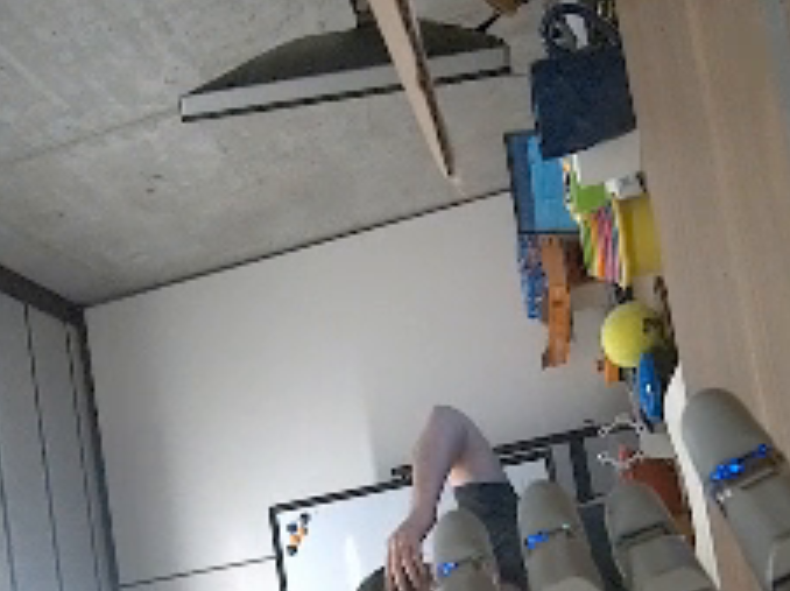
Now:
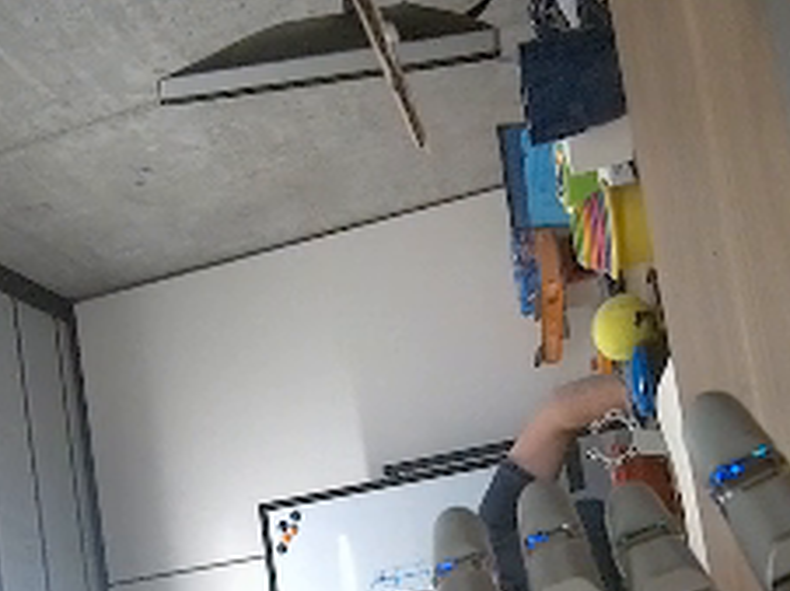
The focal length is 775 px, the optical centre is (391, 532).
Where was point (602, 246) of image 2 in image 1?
[612, 257]
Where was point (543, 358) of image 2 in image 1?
[549, 360]
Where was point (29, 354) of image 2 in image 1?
[41, 360]
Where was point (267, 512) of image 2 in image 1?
[276, 514]
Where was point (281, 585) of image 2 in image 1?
[291, 587]
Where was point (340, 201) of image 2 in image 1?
[348, 206]
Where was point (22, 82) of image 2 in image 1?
[37, 93]
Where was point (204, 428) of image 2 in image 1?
[213, 431]
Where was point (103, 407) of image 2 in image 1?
[113, 411]
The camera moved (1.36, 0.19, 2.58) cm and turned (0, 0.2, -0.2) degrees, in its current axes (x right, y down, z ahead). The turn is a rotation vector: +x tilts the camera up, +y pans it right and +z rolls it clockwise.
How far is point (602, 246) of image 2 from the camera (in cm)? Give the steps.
Same point in image 1: (612, 257)
Lens distortion: small, but non-square pixels can throw off triangulation
Estimated depth: about 72.7 cm
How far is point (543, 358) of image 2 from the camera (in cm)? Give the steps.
Same point in image 1: (549, 360)
Lens distortion: small, but non-square pixels can throw off triangulation
Estimated depth: about 215.6 cm
